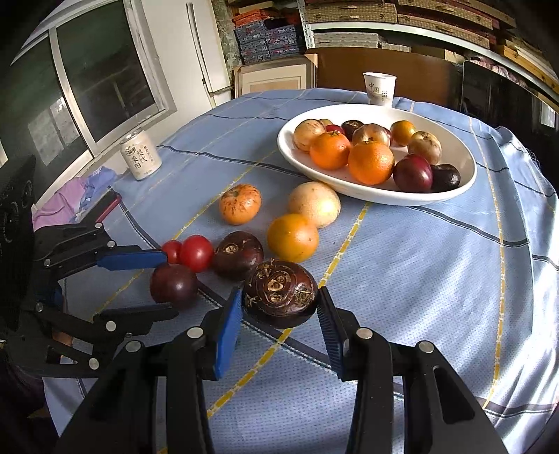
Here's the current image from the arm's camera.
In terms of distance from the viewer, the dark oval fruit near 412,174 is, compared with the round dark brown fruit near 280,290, farther.
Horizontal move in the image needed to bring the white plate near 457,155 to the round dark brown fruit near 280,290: left.
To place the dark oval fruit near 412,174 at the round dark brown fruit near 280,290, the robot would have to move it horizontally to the left in the image.
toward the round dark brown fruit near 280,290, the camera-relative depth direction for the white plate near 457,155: closer
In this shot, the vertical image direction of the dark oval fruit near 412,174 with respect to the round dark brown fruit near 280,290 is up.
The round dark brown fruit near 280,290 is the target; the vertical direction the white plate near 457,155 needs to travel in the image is down.
